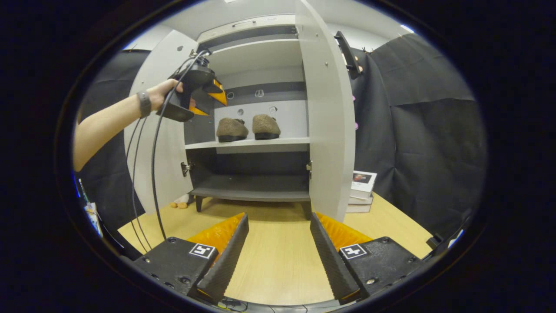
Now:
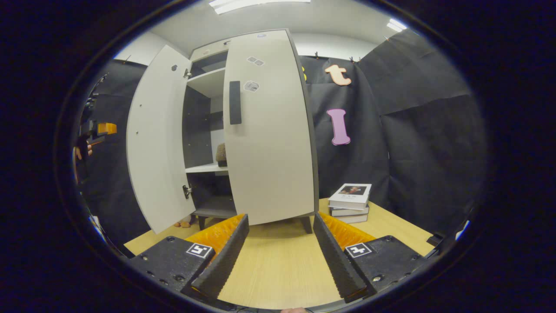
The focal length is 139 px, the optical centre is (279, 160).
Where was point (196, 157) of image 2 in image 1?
[198, 134]
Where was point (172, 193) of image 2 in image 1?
[169, 172]
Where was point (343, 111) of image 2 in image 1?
[353, 97]
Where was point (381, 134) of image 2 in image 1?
[390, 125]
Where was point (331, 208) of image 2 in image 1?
hidden
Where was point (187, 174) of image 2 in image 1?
[187, 151]
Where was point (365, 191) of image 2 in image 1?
[370, 180]
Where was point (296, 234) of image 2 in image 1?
[294, 218]
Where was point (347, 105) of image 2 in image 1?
[357, 92]
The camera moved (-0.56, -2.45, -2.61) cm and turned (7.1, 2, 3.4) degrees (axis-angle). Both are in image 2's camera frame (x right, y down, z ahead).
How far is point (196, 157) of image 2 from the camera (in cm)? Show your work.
Same point in image 1: (198, 134)
Lens distortion: too large to triangulate
Estimated depth ≈ 56.8 cm
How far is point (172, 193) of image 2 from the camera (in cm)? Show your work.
Same point in image 1: (169, 172)
Lens distortion: too large to triangulate
Estimated depth ≈ 36.7 cm
